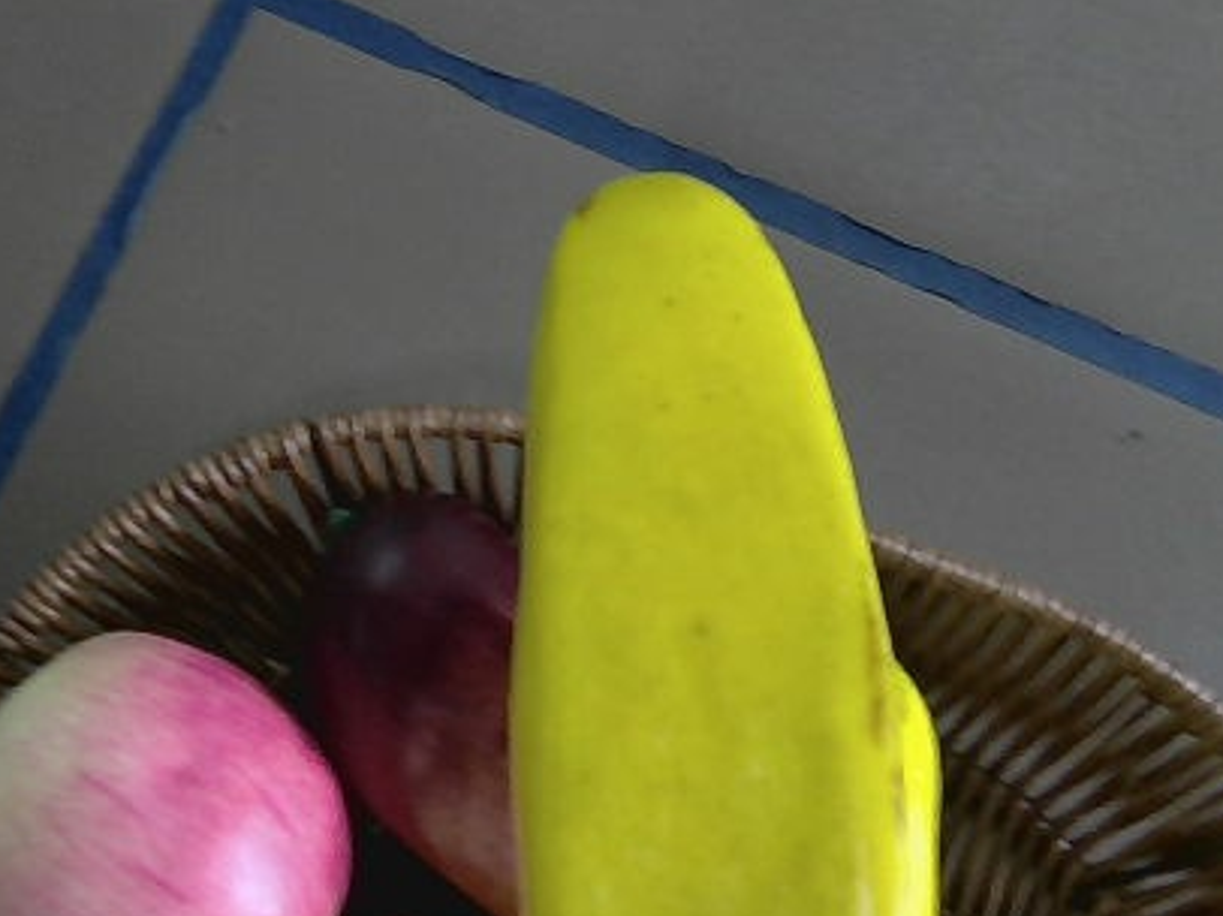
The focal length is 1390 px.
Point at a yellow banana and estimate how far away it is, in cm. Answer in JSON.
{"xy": [718, 727], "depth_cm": 10.4}
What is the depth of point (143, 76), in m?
0.355
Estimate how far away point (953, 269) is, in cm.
33.4
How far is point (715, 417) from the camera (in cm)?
12.0
